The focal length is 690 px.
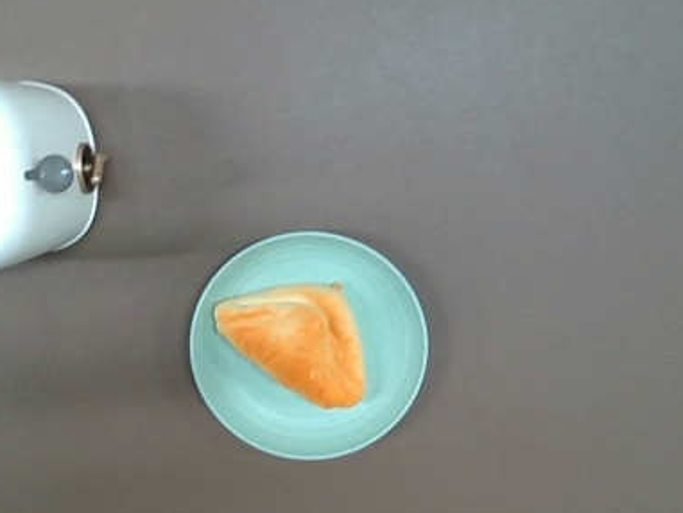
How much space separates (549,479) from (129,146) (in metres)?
0.468

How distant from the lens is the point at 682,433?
2.042ft

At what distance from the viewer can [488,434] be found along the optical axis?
2.020 feet

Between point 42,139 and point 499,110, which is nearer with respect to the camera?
point 42,139

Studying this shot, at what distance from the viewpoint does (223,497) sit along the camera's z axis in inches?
24.26

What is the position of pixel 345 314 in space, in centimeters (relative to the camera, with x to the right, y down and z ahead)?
(0.2, 4.9, 57.3)

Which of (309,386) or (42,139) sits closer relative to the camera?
(42,139)

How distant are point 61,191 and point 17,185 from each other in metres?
0.027

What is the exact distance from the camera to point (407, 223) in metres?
0.584

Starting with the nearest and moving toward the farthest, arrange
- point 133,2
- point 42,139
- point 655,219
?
point 42,139, point 133,2, point 655,219

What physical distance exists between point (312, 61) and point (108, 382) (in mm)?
327

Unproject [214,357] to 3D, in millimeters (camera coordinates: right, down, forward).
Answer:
(-110, 87, 584)

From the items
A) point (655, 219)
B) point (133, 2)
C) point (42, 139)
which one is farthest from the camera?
point (655, 219)

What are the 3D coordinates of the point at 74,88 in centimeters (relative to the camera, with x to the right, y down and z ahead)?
(-21.9, -13.7, 55.6)

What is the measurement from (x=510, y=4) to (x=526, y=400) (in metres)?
0.328

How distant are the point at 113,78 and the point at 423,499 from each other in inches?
17.87

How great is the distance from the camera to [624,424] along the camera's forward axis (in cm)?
61.9

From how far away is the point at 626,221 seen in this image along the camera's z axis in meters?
0.591

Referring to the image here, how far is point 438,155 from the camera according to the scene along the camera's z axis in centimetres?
57.6

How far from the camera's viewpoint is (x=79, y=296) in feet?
1.912

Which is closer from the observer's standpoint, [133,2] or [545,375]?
[133,2]

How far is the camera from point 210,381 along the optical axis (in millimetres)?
584

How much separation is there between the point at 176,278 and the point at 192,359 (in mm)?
70
